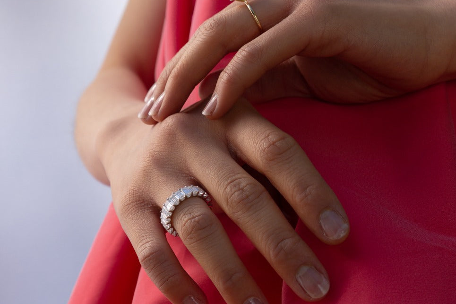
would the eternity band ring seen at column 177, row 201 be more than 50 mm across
No
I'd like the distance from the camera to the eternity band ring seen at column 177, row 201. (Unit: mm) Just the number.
293
